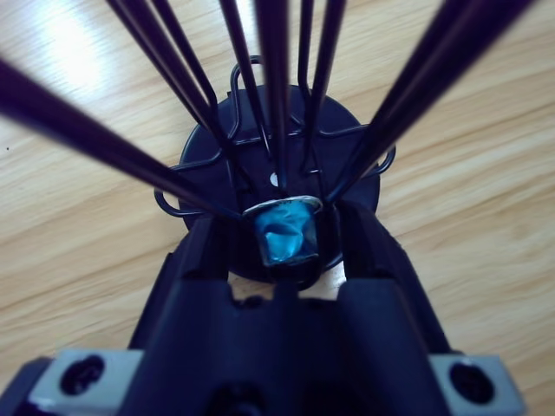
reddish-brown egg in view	No.
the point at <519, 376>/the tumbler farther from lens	Not found.
